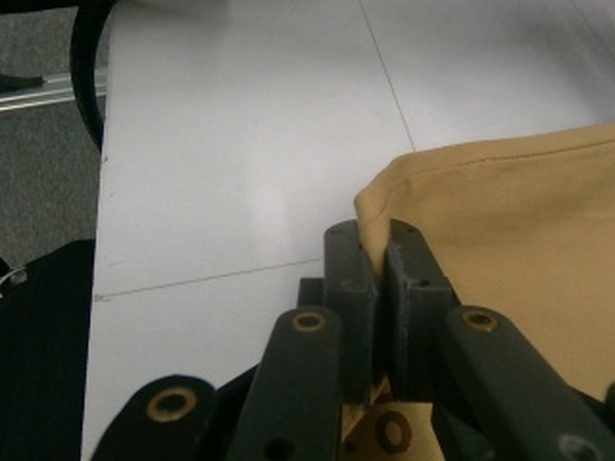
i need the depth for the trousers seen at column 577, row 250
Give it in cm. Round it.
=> 11 cm.
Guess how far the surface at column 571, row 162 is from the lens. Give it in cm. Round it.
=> 11 cm.
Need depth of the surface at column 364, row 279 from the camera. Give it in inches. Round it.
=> 3 in.
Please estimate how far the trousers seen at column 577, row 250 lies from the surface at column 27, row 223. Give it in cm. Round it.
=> 101 cm.
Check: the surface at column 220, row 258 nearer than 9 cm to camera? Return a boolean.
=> False
